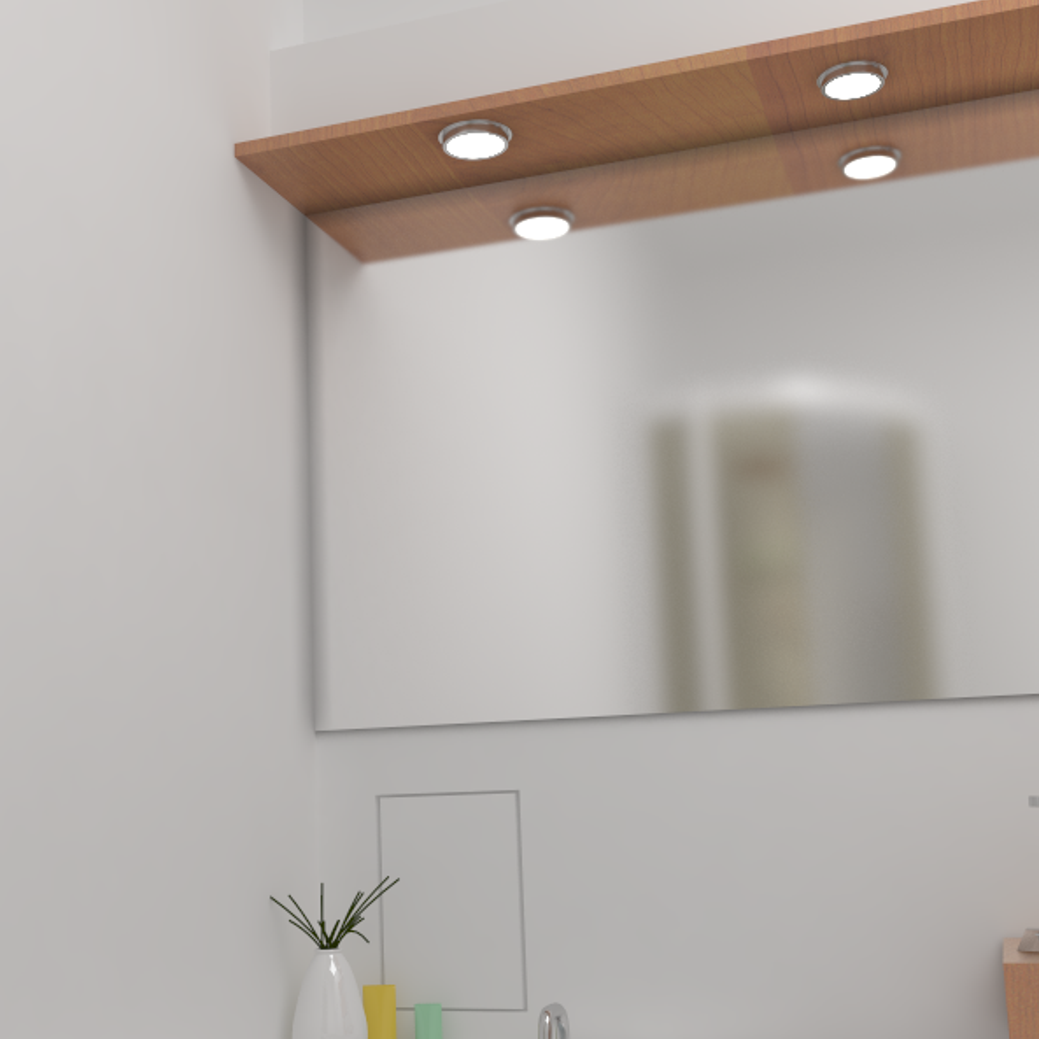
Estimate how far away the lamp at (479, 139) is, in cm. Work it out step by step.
Edges: (439, 141), (511, 135)
Physical size ~ 11.0 cm
Apparent size = sqrt((511 - 439)**2 + (141 - 135)**2) = 72 px
Focal length ~ 1550 px
Distance from the camera = focal length * physical size / apparent size = 1550 * 11.0 / 72 = 236.8 cm
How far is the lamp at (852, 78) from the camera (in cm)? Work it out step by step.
Edges: (819, 87), (887, 71)
Physical size ~ 10.0 cm
Apparent size = sqrt((887 - 819)**2 + (87 - 71)**2) = 70 px
Distance from the camera = focal length * physical size / apparent size = 1550 * 10.0 / 70 = 221.4 cm
